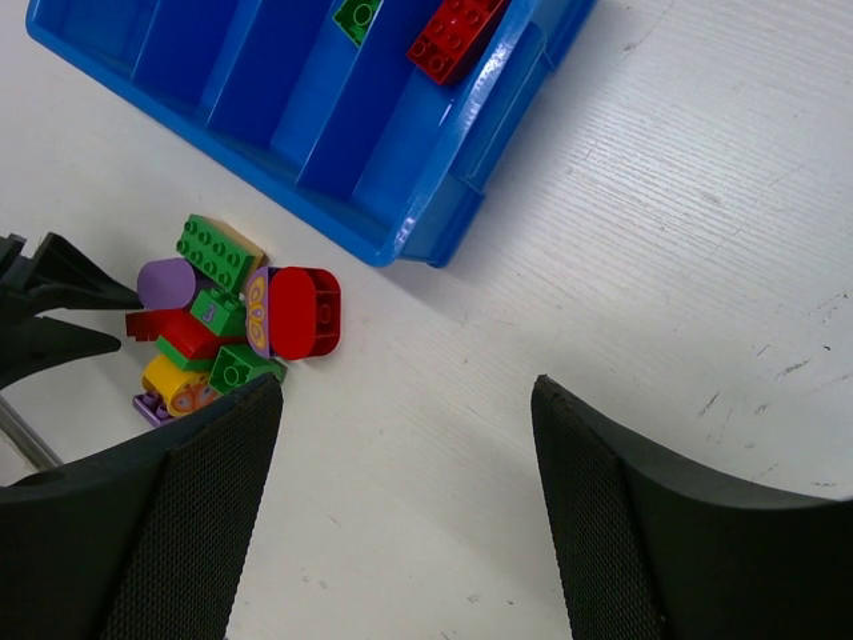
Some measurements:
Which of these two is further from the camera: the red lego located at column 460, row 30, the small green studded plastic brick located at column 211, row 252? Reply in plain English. I'd go with the small green studded plastic brick.
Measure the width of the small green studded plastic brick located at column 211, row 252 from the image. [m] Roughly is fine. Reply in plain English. Best guess: 0.03 m.
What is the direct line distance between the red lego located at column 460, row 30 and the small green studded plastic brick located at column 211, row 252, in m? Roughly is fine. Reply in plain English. roughly 0.23 m
